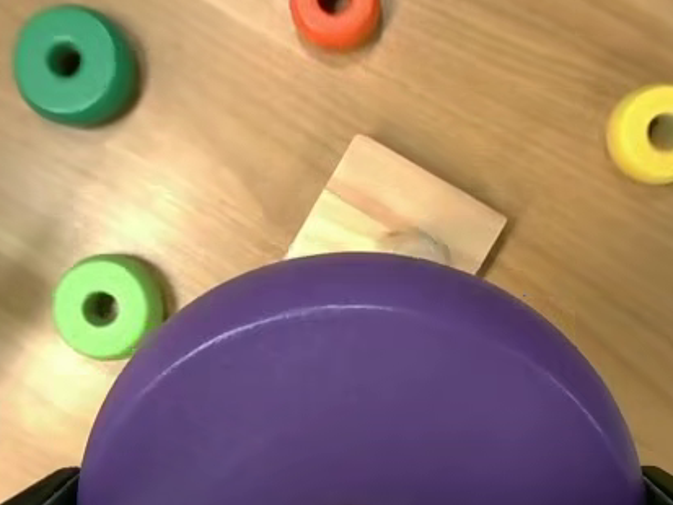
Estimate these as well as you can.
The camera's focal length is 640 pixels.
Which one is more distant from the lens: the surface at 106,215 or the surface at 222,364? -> The surface at 106,215.
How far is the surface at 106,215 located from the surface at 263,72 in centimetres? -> Roughly 11 centimetres.
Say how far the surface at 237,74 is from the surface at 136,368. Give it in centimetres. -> Roughly 27 centimetres.
